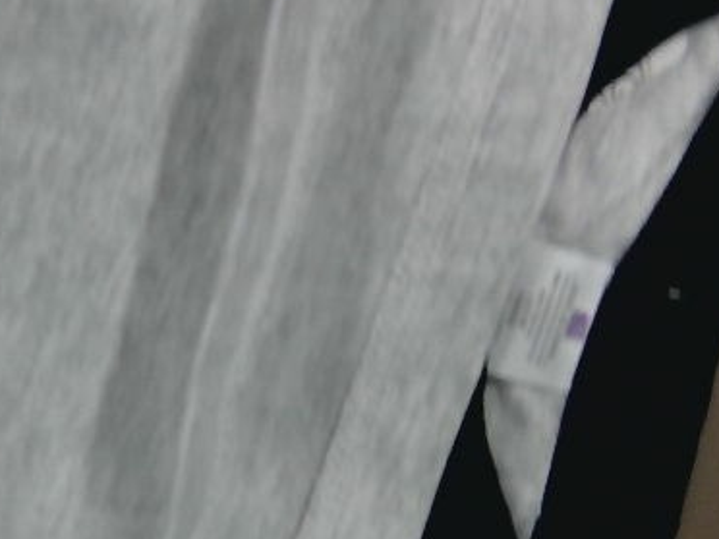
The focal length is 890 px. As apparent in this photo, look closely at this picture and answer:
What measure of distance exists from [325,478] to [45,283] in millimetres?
62

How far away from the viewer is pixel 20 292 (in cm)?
14.5

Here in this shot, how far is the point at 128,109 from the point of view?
0.477ft

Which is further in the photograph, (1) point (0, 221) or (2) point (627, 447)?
(2) point (627, 447)

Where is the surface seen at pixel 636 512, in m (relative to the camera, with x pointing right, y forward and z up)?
(0.055, 0.183, -0.048)

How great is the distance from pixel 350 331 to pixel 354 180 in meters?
0.027

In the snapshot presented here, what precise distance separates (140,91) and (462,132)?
5.7 cm

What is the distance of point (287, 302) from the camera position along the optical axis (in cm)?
15.8

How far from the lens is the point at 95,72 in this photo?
0.469 feet

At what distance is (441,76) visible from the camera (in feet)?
0.522

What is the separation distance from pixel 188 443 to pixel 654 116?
4.12 inches

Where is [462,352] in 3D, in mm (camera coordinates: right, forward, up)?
(19, 168, -15)

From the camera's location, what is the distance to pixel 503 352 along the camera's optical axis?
0.559 ft

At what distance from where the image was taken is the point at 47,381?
0.486 feet

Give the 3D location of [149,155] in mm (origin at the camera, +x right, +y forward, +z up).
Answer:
(-35, 147, 19)

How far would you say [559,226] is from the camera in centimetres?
17.0

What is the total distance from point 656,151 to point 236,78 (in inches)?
3.15

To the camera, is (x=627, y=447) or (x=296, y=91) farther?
(x=627, y=447)

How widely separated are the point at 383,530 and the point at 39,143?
94mm

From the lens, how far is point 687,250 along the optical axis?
0.177m
